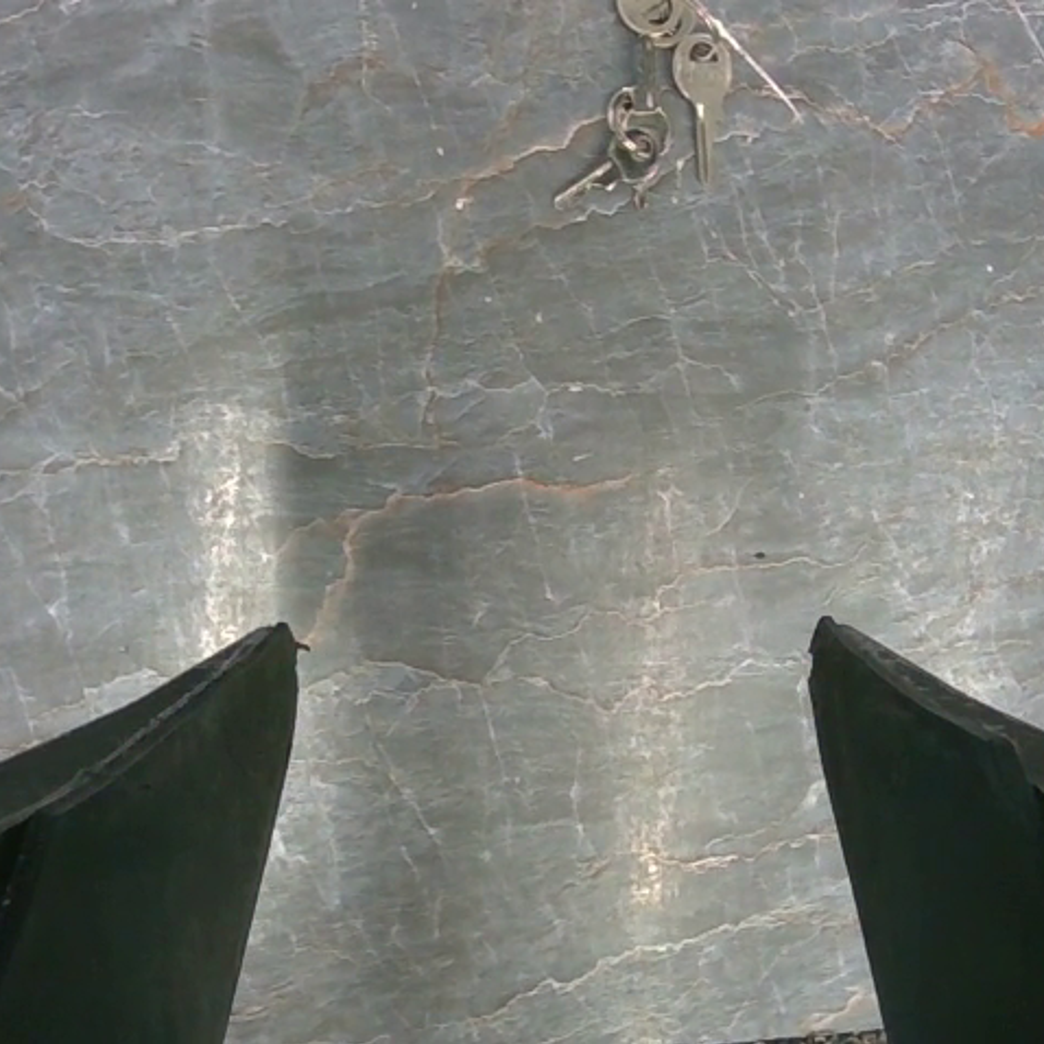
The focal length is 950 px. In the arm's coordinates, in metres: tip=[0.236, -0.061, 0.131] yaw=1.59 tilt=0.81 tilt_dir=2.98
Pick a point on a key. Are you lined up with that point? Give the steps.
Key: pixel (704, 70)
Going straight down, the gripper lands at: (479, 556)
Error right in the image ≈ 0.064 m
Error up in the image ≈ 0.137 m
Image right, in the arm's axes = (cos(yaw), sin(yaw)) = (cos(1.59), sin(1.59)) = (-0.019, 1.000)
Image up, in the arm's axes = (-sin(yaw), cos(yaw)) = (-1.000, -0.019)
Move = error right × image right + error up × image up = 0.064 × (-0.019, 1.000) + 0.137 × (-1.000, -0.019) = (-0.138, 0.061) m
Goal = tip + move = (0.236, -0.061) + (-0.138, 0.061) = (0.098, 0.000) m
Length of the move = √((-0.138)² + 0.061²) = 0.151 m
Lined up (within 0.02 m)? 0.151 ≥ 0.02, so no
